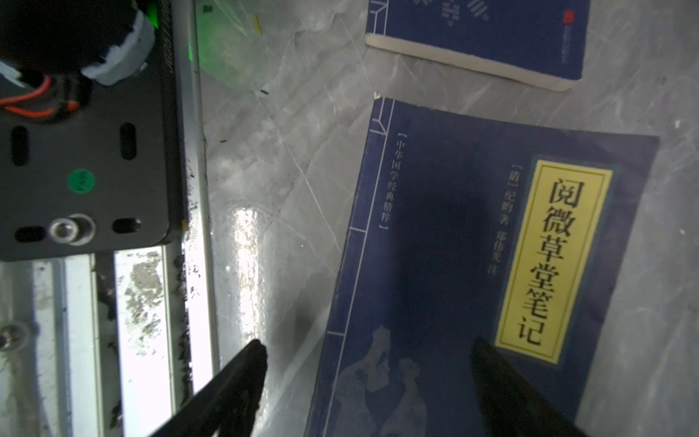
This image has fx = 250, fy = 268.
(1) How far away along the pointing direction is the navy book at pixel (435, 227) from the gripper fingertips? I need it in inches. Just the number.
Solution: 2.0
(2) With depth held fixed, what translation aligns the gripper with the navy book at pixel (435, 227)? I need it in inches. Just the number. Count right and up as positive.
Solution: [1.5, 0.9]
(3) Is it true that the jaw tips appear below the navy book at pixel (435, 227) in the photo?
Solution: yes
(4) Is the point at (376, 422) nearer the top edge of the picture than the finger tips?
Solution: no
